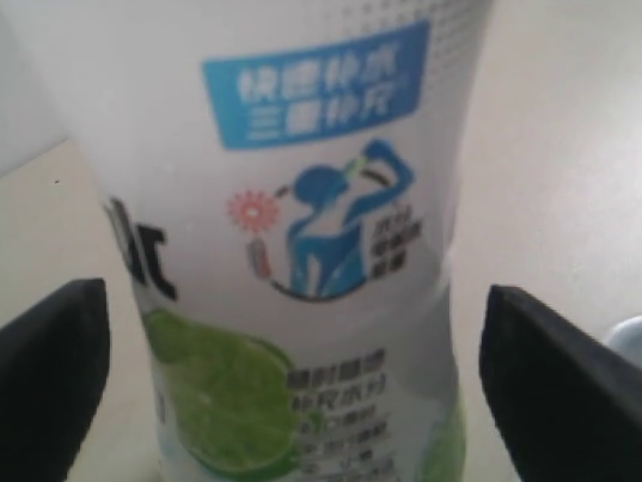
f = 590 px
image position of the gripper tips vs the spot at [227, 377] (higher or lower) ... higher
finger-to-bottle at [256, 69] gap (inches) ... 2.9
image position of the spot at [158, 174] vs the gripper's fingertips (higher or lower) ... higher
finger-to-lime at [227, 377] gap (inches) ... 1.2
